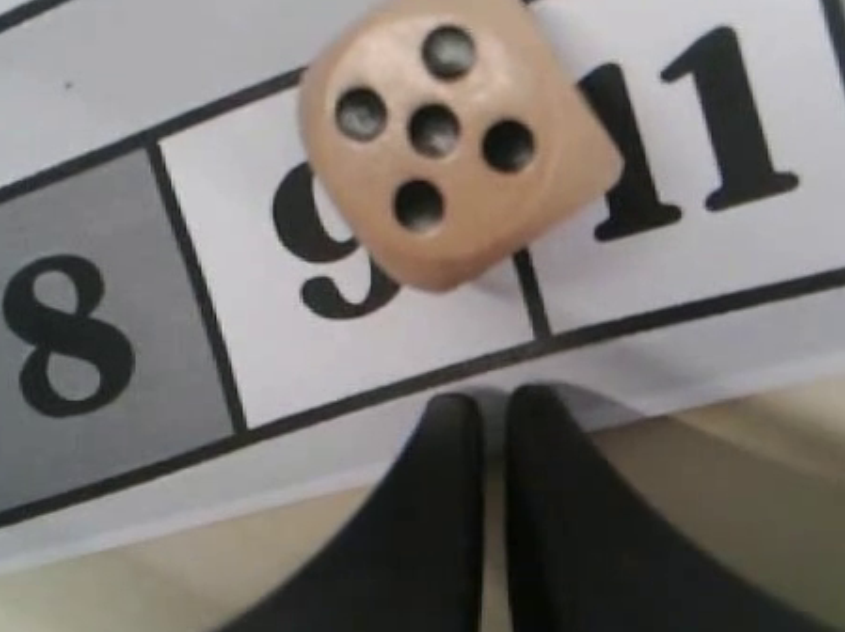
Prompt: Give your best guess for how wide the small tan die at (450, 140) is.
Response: Maybe 28 millimetres.

